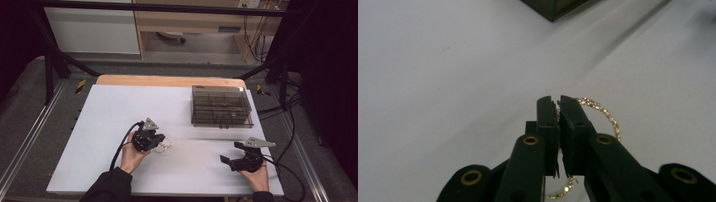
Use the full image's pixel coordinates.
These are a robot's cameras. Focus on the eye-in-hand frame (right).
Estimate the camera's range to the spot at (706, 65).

Approx. 21.6 cm.

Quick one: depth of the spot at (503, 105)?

Approx. 17.1 cm.

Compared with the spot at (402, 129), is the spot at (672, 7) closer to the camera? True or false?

False.

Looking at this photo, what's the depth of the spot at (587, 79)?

Approx. 19.3 cm.

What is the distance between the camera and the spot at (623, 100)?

Approx. 18.3 cm.

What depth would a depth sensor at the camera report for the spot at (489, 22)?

Approx. 22.5 cm.

